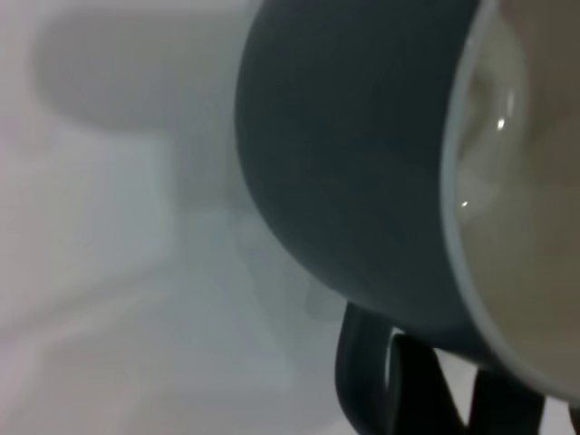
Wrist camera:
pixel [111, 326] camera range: 0.163m.
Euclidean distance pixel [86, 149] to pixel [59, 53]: 0.025m.
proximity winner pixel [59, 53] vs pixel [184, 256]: Pixel [59, 53].
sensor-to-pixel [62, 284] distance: 0.155m.
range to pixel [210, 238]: 0.166m.
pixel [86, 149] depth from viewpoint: 0.148m.
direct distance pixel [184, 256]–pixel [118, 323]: 0.027m.
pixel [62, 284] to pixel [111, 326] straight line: 0.019m.
